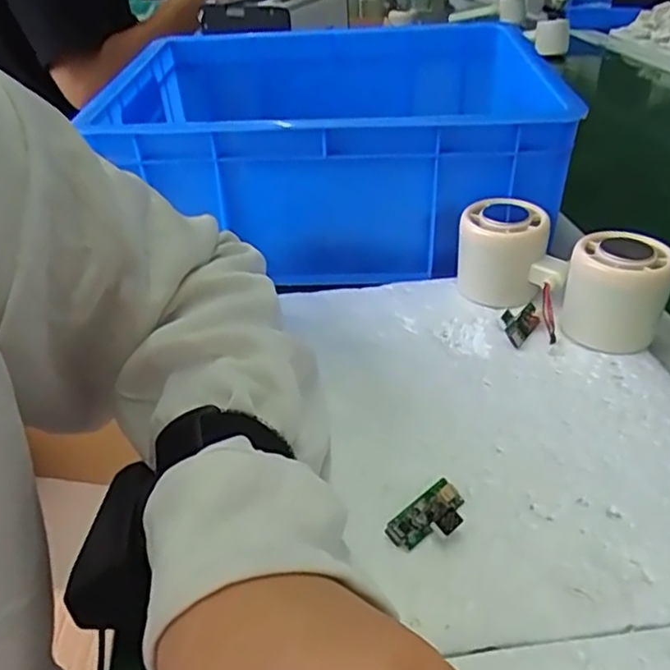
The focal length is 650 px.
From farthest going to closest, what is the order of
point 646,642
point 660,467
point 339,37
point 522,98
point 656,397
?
point 339,37 → point 522,98 → point 656,397 → point 660,467 → point 646,642

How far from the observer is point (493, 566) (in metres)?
0.267

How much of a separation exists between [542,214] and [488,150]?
0.177 ft

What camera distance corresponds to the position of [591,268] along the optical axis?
370mm

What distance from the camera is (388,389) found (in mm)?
364

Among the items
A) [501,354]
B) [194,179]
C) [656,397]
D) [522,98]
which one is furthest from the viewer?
[522,98]

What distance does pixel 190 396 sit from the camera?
27.2 centimetres

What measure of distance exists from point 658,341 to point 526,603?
223mm

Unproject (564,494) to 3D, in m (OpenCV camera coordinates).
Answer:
(0.104, 0.072, 0.295)

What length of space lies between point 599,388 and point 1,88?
0.317 m

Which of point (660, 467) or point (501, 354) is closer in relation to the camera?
point (660, 467)

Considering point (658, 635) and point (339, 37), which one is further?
point (339, 37)

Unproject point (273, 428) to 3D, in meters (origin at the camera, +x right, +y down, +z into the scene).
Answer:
(-0.025, 0.038, 0.262)

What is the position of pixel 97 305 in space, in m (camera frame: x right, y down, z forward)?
(-0.105, -0.013, 0.287)

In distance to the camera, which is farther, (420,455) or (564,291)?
(564,291)

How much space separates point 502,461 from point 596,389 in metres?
0.082

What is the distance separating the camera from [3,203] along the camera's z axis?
22.5 centimetres

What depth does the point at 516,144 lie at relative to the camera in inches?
16.12

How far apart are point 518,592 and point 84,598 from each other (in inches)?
6.55

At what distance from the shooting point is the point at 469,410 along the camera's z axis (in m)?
0.349

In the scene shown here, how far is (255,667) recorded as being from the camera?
16.6cm

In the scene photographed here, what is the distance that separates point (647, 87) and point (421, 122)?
37.13 inches

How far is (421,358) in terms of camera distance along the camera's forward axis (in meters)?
0.392
